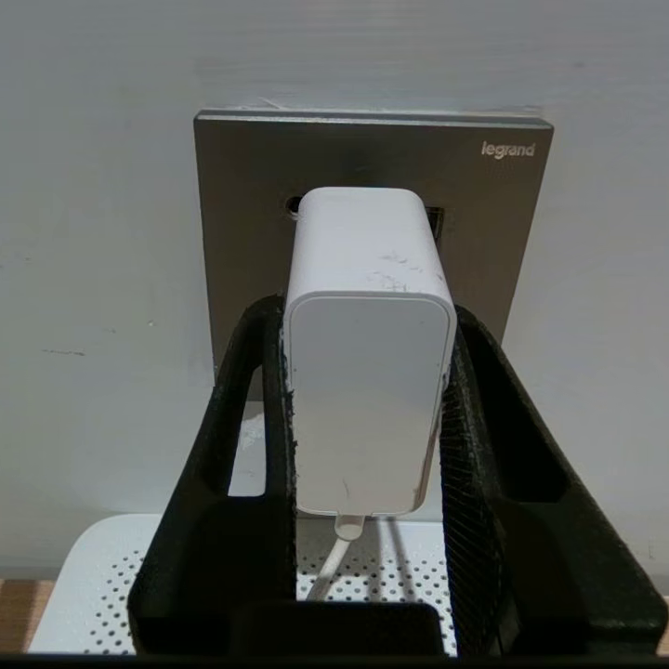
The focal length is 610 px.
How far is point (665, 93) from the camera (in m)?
0.14
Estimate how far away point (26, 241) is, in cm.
16.9
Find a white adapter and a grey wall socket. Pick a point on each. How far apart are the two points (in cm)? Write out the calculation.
White adapter: pixel (370, 309), depth ≈ 10.2 cm
Grey wall socket: pixel (271, 154), depth ≈ 14.5 cm
Difference in the image plane ≈ 4.4 cm
Depth difference = 14.5 − 10.2 = 4.3 cm
Distance = √(difference in the image plane² + depth difference²) = √(4.4² + 4.3²) = 6.2 cm
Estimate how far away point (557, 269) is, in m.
0.17
